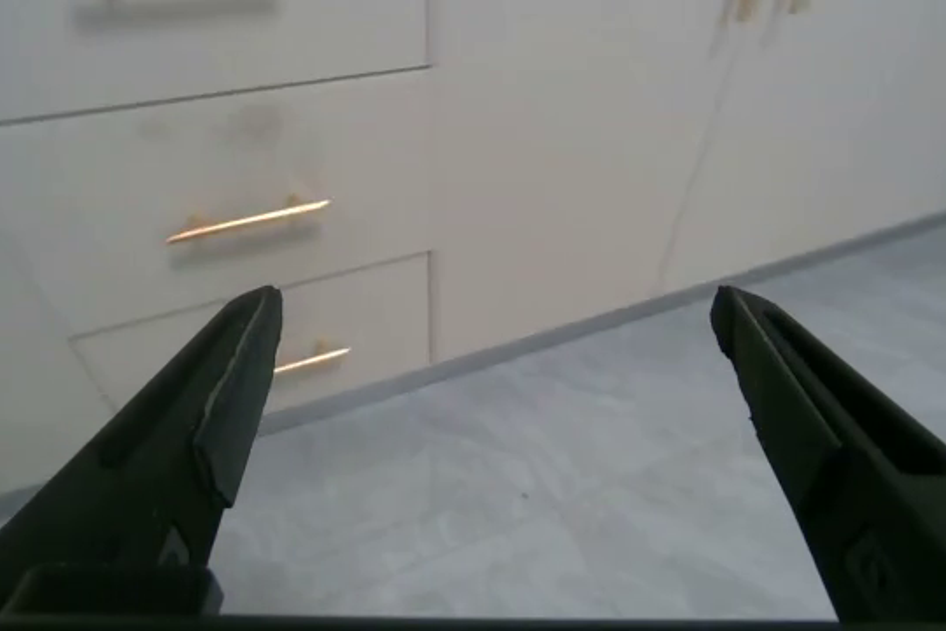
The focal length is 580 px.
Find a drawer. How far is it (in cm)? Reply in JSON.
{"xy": [93, 184], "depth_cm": 49.6}
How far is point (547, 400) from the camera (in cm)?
97.6
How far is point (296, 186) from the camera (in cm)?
57.7
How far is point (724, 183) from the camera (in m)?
0.873
